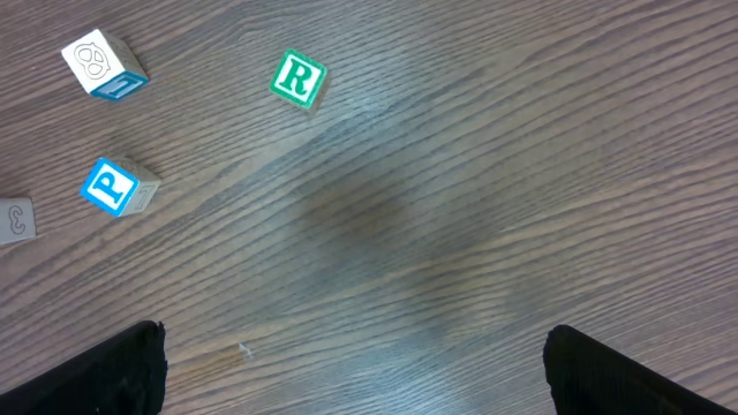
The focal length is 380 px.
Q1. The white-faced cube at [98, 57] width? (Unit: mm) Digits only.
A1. 39

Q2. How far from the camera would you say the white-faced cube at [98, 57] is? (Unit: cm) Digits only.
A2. 23.2

